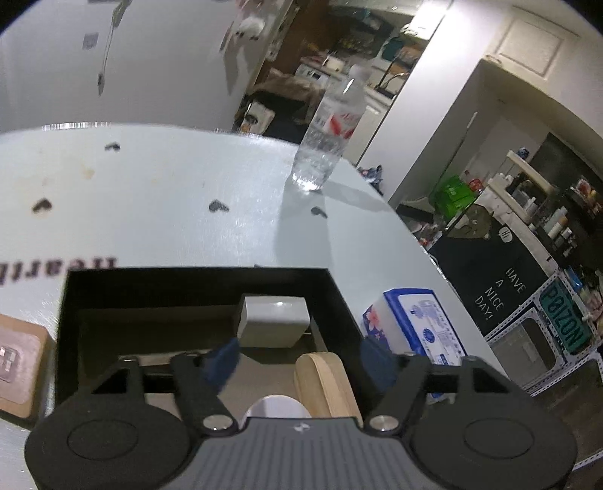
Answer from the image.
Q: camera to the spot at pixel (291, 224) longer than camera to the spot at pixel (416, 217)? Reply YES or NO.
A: NO
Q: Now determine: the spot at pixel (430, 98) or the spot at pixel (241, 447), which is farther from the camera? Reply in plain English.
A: The farther one is the spot at pixel (430, 98).
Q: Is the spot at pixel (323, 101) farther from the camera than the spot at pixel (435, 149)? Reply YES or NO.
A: NO
